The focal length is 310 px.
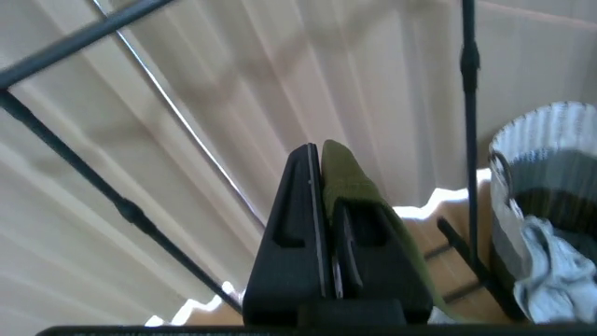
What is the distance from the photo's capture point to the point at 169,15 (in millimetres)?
589

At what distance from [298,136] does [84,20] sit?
526 mm

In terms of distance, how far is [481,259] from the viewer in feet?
3.48

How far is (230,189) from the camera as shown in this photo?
0.90 meters

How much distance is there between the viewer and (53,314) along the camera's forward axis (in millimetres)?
1106

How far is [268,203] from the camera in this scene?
37.47 inches

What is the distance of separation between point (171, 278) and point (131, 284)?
5.18 inches

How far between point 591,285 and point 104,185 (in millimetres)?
927

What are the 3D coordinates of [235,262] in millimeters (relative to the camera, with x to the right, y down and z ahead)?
(-214, 339, 1088)

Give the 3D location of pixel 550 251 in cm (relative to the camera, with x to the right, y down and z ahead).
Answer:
(50.6, 16.5, 59.4)

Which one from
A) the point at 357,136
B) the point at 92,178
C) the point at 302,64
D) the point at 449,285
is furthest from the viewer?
the point at 449,285

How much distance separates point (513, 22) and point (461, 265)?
80.8 centimetres

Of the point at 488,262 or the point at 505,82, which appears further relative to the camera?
the point at 488,262

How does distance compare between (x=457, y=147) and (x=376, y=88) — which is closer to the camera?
(x=376, y=88)

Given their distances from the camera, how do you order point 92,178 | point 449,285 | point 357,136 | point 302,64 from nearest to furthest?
1. point 92,178
2. point 302,64
3. point 357,136
4. point 449,285

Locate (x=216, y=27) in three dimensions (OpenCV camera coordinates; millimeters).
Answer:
(-164, -296, 636)

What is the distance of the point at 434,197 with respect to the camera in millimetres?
1102

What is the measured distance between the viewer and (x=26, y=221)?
32.75 inches

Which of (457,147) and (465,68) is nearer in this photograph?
(465,68)

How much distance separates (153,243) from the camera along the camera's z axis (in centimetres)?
96.8

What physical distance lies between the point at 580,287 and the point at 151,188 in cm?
99.4

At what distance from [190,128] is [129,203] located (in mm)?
244

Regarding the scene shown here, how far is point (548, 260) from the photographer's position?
0.60m
